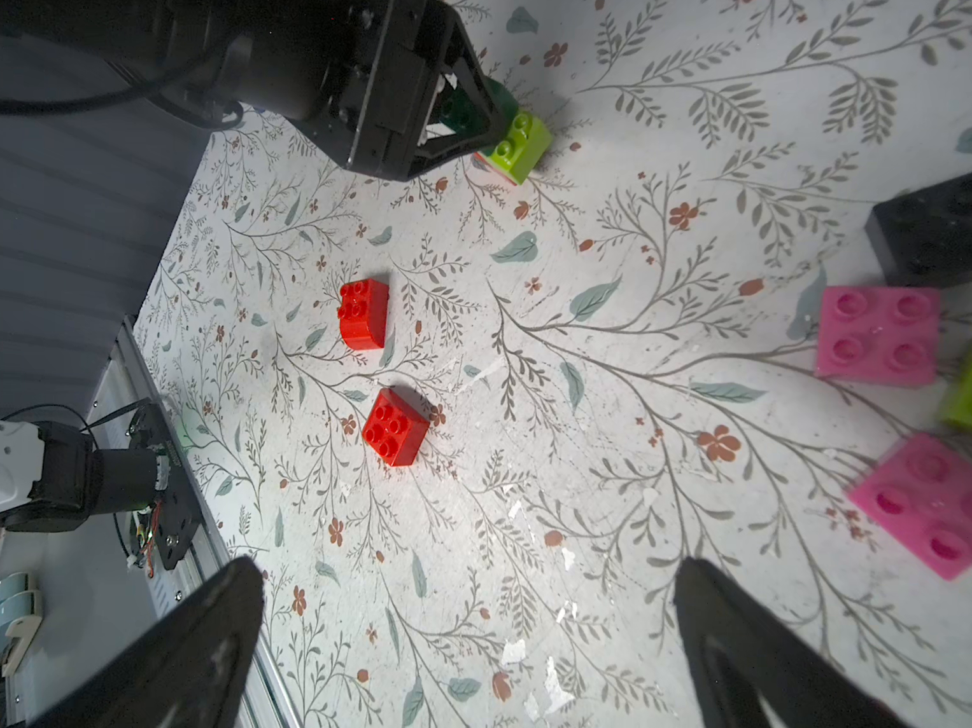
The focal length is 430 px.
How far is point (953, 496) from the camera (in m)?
0.14
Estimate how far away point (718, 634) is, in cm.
8.0
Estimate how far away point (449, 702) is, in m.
0.24
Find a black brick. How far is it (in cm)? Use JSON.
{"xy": [948, 226], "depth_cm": 14.9}
